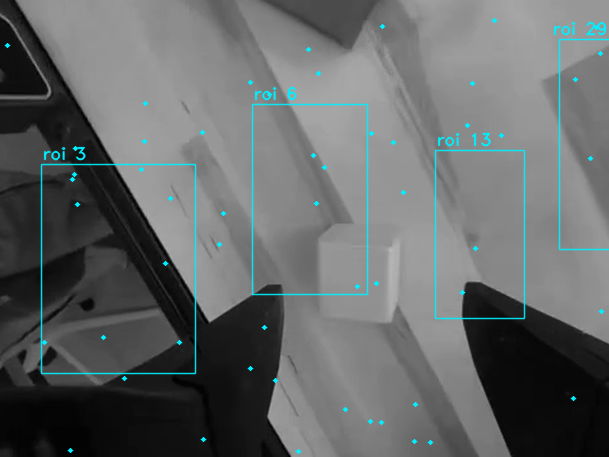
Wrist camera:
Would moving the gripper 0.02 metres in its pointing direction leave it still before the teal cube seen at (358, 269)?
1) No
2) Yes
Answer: 2
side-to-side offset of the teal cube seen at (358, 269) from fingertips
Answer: 0.003 metres left
